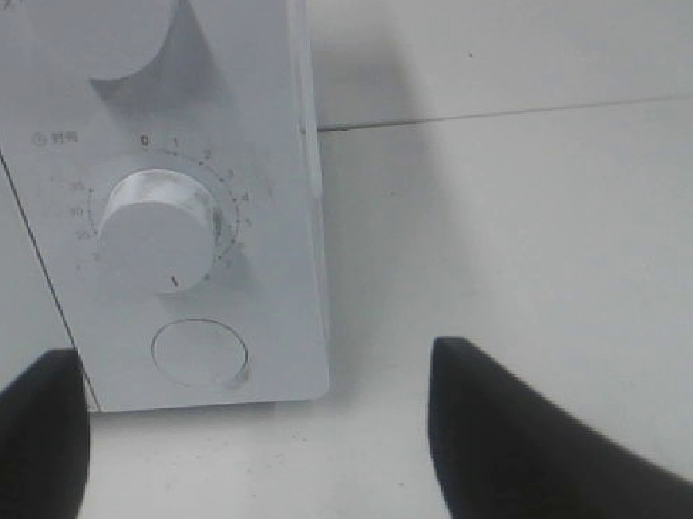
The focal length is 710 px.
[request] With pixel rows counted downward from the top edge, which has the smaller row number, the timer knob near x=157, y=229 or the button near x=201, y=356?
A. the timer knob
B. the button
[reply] A.
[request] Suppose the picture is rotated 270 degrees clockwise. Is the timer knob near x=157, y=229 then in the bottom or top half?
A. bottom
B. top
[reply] A.
